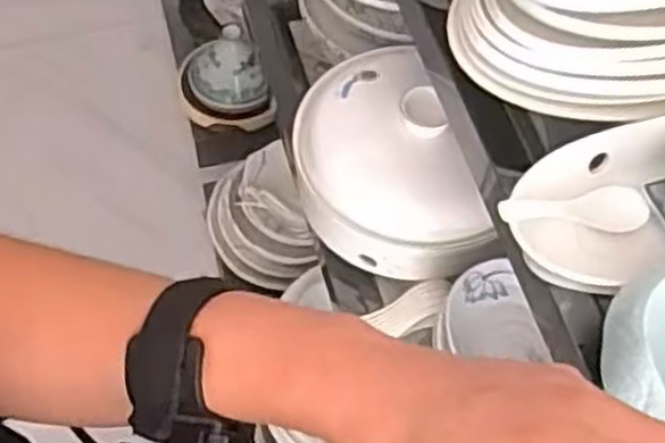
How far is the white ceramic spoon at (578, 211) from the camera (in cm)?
65.4
